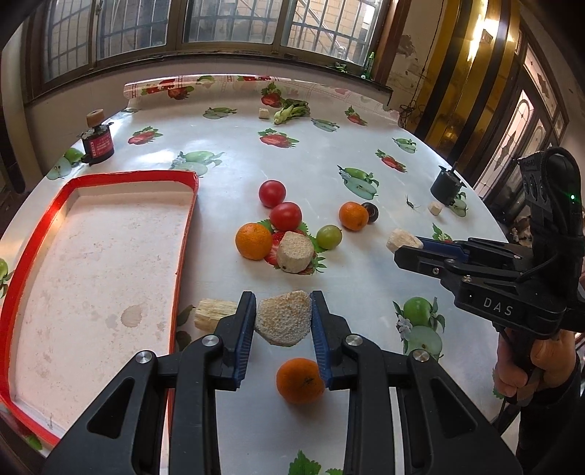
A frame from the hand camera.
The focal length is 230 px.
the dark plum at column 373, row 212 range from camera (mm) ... 270
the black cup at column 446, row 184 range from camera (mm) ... 358
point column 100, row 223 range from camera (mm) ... 202
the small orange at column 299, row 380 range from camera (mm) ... 126
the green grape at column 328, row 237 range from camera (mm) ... 229
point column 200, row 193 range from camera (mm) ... 266
